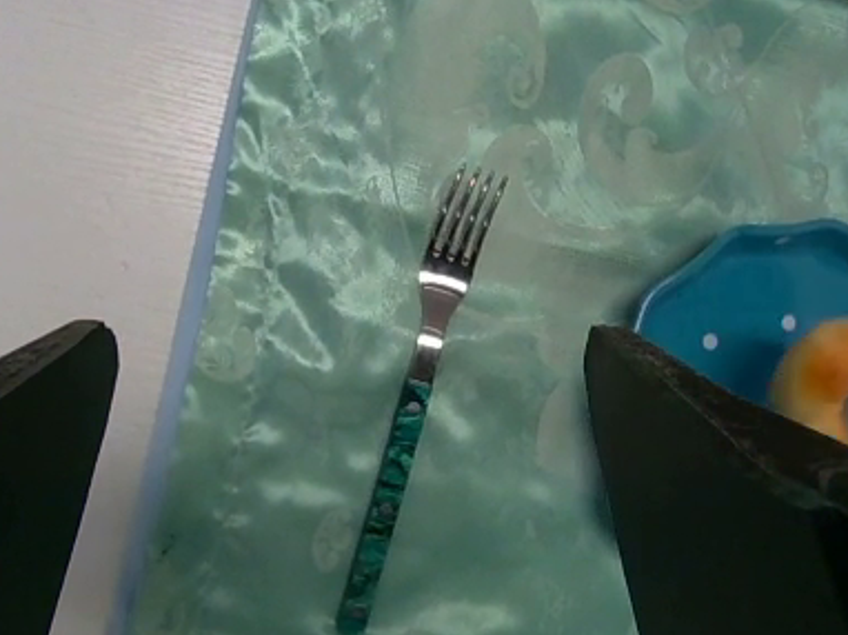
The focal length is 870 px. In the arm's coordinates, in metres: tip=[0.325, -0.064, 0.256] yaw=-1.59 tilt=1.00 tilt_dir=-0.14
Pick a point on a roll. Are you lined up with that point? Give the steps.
Roll: at (833, 365)
Spot straight below the gripper: (265, 340)
Gap right in the image ≈ 0.224 m
Gap up in the image ≈ -0.010 m
Image right, in the arm's axes = (cos(yaw), sin(yaw)) = (cos(-1.59), sin(-1.59)) = (-0.019, -1.000)
Image up, in the arm's axes = (-sin(yaw), cos(yaw)) = (1.000, -0.019)
Move = gap right × image right + gap up × image up = 0.224 × (-0.019, -1.000) + (-0.010) × (1.000, -0.019) = (-0.014, -0.224) m
Target = tip + move = (0.325, -0.064) + (-0.014, -0.224) = (0.311, -0.288) m
Length of the move = √((-0.014)² + (-0.224)²) = 0.224 m
Lined up (within 0.02 m)? 0.224 ≥ 0.02, so no
